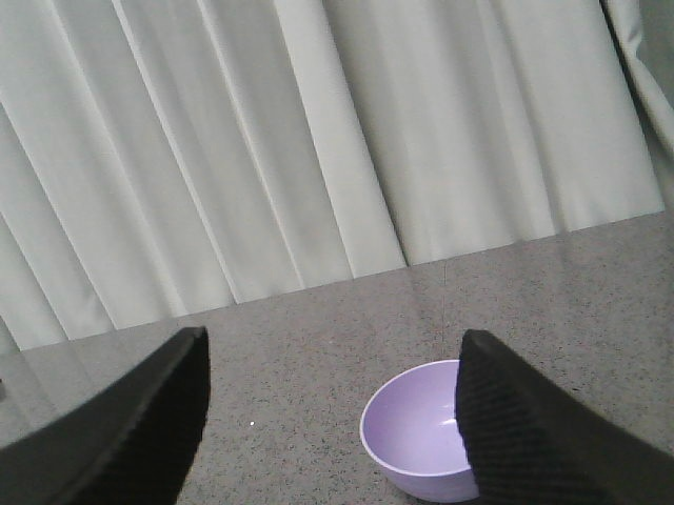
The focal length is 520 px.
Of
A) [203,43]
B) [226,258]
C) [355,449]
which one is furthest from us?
[226,258]

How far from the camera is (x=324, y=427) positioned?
1.761ft

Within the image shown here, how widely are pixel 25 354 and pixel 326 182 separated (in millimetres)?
745

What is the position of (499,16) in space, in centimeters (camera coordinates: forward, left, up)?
(71.6, -22.4, 30.2)

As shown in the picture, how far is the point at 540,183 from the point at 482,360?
737mm

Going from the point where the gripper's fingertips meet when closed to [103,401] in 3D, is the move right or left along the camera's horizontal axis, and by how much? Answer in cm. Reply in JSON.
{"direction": "left", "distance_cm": 3.7}

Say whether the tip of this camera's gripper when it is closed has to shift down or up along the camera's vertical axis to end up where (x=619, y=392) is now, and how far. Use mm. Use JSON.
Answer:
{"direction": "down", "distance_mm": 105}

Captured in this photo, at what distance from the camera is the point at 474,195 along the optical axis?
80.4cm

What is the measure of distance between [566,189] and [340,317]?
1.267 feet

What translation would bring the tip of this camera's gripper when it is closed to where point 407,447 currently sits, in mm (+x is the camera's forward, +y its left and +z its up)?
(328, -61, -152)

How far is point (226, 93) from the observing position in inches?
32.26

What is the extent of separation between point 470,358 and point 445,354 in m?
0.50

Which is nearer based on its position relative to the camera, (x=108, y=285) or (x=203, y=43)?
(x=203, y=43)

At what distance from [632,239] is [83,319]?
98.0 centimetres

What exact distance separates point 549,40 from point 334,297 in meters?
0.48

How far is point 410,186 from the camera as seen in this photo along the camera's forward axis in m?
0.83

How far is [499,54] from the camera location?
0.73 m

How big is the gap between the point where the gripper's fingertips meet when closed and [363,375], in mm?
500

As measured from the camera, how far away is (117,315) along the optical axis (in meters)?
1.03

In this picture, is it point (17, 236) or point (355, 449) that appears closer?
point (355, 449)

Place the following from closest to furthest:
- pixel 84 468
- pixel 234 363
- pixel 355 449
pixel 84 468, pixel 355 449, pixel 234 363

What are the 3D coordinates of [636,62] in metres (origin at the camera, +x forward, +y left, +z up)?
(0.682, -0.392, 0.227)

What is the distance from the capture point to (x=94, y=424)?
0.250 ft

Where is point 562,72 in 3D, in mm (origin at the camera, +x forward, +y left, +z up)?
(719, -312, 227)

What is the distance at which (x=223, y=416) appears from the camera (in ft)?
2.03

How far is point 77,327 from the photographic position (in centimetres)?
105.8

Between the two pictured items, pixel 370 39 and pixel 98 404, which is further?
pixel 370 39
